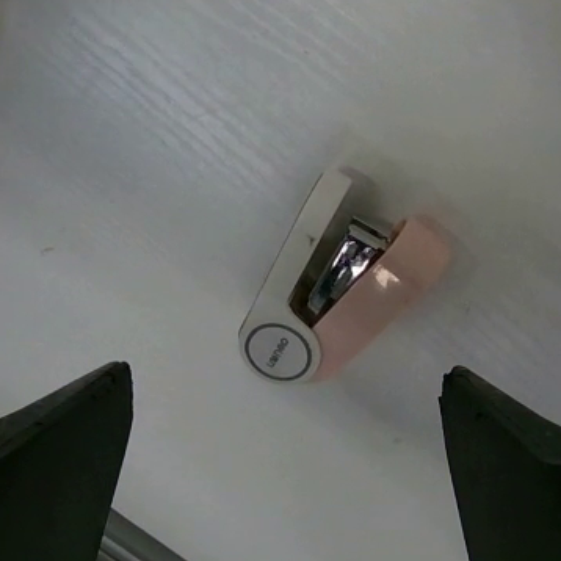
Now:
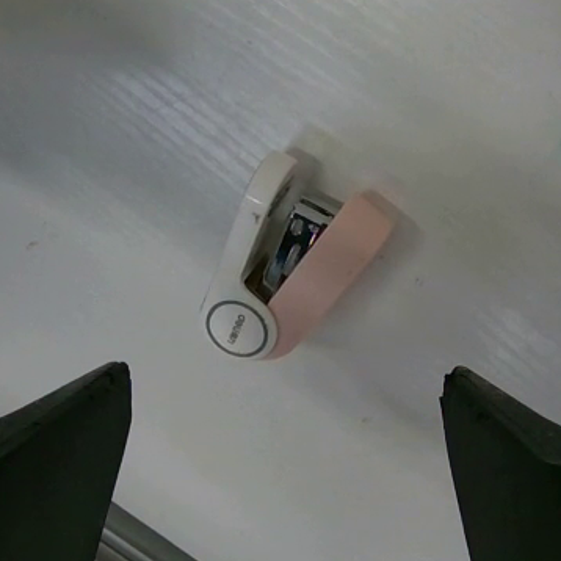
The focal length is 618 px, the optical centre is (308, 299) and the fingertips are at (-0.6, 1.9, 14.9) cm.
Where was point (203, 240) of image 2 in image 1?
[240, 255]
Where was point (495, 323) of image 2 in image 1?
[542, 353]
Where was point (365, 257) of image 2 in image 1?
[422, 286]
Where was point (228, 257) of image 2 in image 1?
[275, 279]
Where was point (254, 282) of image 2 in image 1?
[298, 305]
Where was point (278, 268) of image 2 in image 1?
[324, 292]
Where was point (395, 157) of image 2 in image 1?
[455, 181]
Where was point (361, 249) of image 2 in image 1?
[418, 277]
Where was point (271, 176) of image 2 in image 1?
[329, 196]
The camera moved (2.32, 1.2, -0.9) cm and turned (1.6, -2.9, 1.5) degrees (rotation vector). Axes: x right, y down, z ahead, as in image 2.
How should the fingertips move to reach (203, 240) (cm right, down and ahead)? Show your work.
Same point in image 1: (240, 255)
Lens distortion: small
With the camera's turn undone = (240, 255) rotated by (-1.6, 2.9, -1.5) degrees = (271, 274)
Parallax in x = 271 − 203 = 68 px
Pixels from centre = 271 − 308 = -37 px
Depth = (focal length × move right − pixels from centre × move ahead) / parallax = (618 × 2.32 − (-37) × (-0.9)) / 68 = (1433.76 − 33.3) / 68 = 1400.46 / 68 = 20.6 cm
Right of the camera = (x − centre x) × depth / focal length = (203 − 308) × 20.6 / 618 = -3.5 cm
Down from the camera = (y − centre y) × depth / focal length = (240 − 299) × 20.6 / 618 = -2.0 cm
Offset = (right, down, depth) − fingertips = (-3.5, -2.0, 20.6) − (-0.6, 1.9, 14.9) = (-2.9, -3.9, 5.7) cm
Between the fingers? no
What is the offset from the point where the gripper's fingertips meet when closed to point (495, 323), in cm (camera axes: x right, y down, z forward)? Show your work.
Same point in image 1: (542, 353)
Lens distortion: small
With the camera's turn undone = (542, 353) rotated by (-1.6, 2.9, -1.5) degrees = (581, 365)
Parallax in x = 581 − 495 = 86 px
Pixels from centre = 581 − 308 = 273 px
Depth = (focal length × move right − pixels from centre × move ahead) / parallax = (618 × 2.32 − 273 × (-0.9)) / 86 = (1433.76 − (-245.7)) / 86 = 1679.46 / 86 = 19.5 cm
Right of the camera = (x − centre x) × depth / focal length = (495 − 308) × 19.5 / 618 = 5.9 cm
Down from the camera = (y − centre y) × depth / focal length = (323 − 299) × 19.5 / 618 = 0.8 cm
Offset = (right, down, depth) − fingertips = (5.9, 0.8, 19.5) − (-0.6, 1.9, 14.9) = (6.5, -1.1, 4.6) cm
Between the fingers? no
